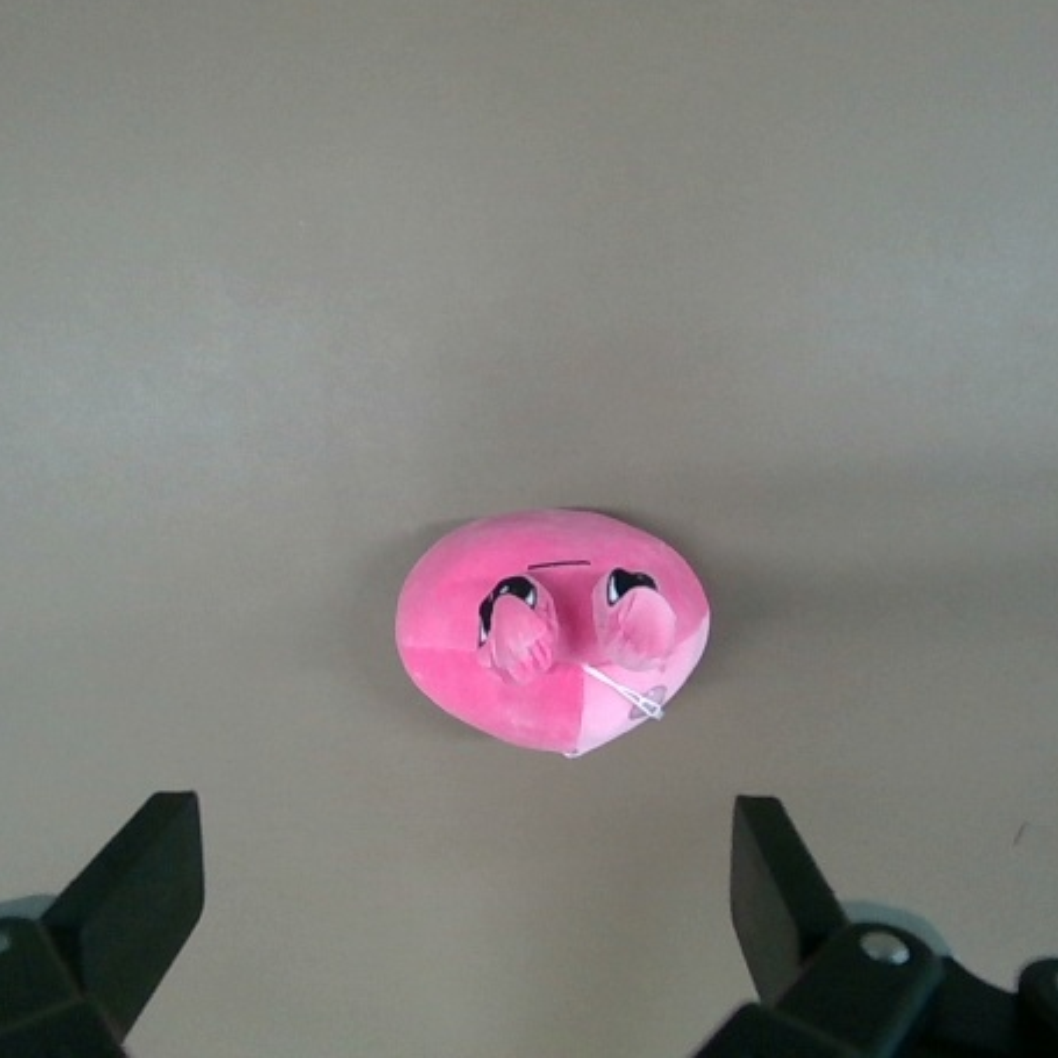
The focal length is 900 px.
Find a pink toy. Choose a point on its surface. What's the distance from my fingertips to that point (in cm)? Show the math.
Where the fingertips would meet: pixel (466, 850), depth ≈ 16.4 cm
Pink toy: pixel (580, 656), depth ≈ 51.0 cm
Ahead = object depth - fingertip depth = 51.0 - 16.4 = 34.6 cm
Right of the fingertips ≈ 4.2 cm
Down from the fingertips ≈ 2.1 cm
Distance = √(ahead² + right² + down²) = √(34.6² + 4.2² + 2.1²) = 34.9 cm
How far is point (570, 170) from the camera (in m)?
0.610
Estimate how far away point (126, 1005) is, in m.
0.125
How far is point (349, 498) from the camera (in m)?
0.627
